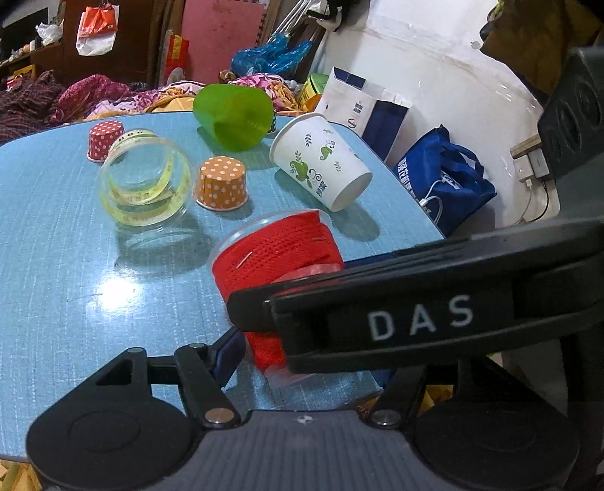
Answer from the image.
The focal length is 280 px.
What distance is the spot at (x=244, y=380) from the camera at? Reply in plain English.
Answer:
The depth of the spot at (x=244, y=380) is 14.4 centimeters.
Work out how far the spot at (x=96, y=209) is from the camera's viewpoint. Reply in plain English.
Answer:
Relative to the camera, the spot at (x=96, y=209) sits at a depth of 17.8 centimeters.
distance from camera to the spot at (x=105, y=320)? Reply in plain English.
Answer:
The distance from the camera to the spot at (x=105, y=320) is 13.6 centimeters.
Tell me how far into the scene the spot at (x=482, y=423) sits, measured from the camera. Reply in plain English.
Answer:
From the viewpoint of this photo, the spot at (x=482, y=423) is 4.8 centimeters away.
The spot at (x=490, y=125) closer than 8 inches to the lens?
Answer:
No.
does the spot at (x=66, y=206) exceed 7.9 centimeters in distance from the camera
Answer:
Yes.
